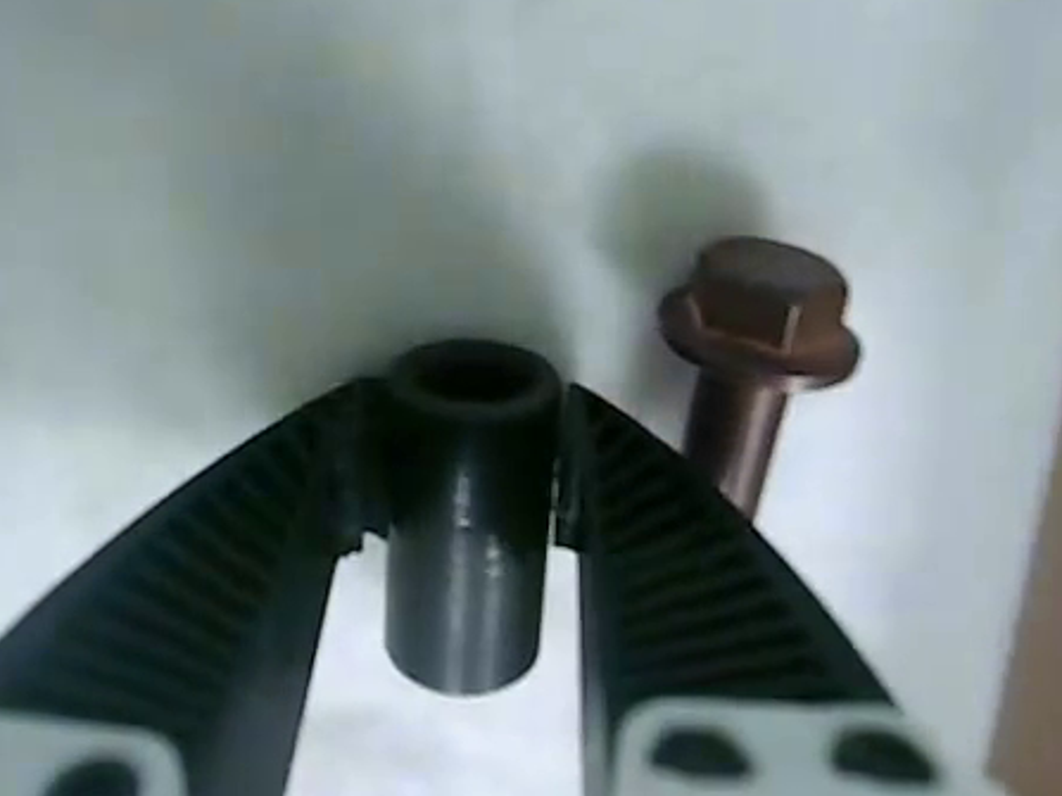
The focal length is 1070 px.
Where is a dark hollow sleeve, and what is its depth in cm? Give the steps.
Position in the image: (471, 557)
Endpoints: (471, 695), (477, 341)
Apparent span = √((477 - 471)² + (695 - 341)²) = 354 px
Real span ≈ 4.6 cm
Depth = focal length × real span / apparent span = 1070 × 4.6 / 354 = 13.9 cm
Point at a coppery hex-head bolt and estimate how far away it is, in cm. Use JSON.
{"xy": [761, 352], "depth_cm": 12.0}
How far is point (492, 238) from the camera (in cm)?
13.5
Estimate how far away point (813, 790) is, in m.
0.074
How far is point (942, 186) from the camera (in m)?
0.138
